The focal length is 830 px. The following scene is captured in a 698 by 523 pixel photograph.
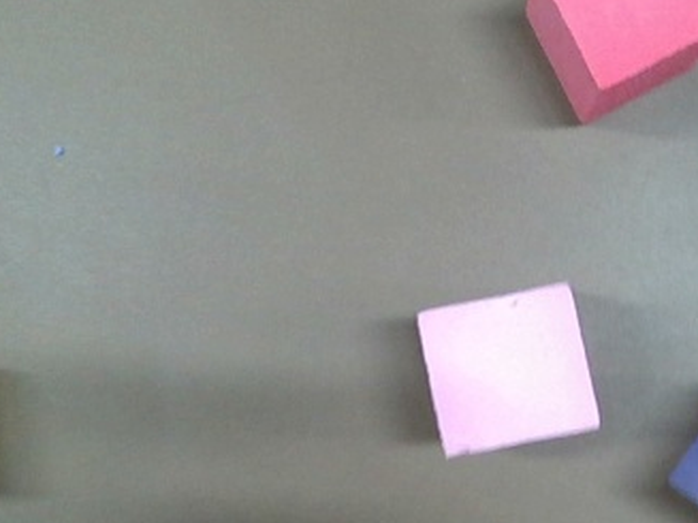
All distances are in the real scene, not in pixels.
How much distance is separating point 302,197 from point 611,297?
0.502ft

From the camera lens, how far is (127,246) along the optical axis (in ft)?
1.362

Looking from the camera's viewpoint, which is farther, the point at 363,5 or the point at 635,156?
the point at 363,5

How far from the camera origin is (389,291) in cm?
39.2

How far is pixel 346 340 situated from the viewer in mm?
393

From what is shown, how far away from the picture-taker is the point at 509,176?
38.7 centimetres

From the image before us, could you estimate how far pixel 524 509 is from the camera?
372 mm

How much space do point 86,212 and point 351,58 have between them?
147 millimetres

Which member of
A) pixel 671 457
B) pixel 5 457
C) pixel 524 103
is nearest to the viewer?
pixel 671 457

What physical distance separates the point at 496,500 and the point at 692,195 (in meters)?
0.169

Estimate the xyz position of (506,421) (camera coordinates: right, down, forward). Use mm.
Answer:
(62, 63, 318)

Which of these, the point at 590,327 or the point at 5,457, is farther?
the point at 5,457

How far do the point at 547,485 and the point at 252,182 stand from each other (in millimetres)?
200

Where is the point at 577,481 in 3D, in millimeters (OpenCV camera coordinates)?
(107, 103, 369)

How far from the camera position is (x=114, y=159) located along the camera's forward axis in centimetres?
42.0

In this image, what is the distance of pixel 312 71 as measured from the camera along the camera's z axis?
0.407 metres

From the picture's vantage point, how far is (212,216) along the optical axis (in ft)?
1.343

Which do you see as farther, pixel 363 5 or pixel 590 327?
pixel 363 5

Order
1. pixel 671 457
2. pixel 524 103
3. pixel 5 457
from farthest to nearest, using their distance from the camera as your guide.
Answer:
pixel 5 457 > pixel 524 103 > pixel 671 457

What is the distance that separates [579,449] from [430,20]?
213mm

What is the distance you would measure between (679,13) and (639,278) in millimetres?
117

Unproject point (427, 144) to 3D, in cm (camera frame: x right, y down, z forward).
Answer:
(3.8, -5.4, 39.5)

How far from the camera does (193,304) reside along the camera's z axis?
1.336 feet
